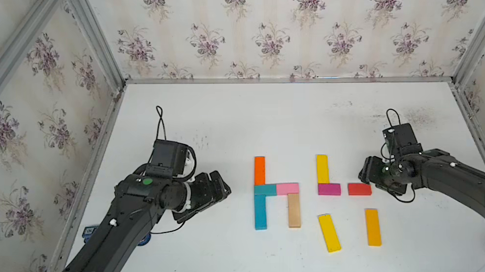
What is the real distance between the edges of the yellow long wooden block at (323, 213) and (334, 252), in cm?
9.5
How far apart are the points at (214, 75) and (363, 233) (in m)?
0.71
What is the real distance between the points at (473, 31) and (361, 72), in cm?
36.9
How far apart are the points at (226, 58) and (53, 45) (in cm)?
49.4
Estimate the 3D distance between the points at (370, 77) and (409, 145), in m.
0.55
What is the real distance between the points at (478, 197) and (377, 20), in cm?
71.3
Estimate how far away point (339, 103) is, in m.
1.17
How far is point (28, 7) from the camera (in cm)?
82.6
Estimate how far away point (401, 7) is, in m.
1.07
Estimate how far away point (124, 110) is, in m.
1.16
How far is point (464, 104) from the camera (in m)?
1.23
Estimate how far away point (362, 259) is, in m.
0.85
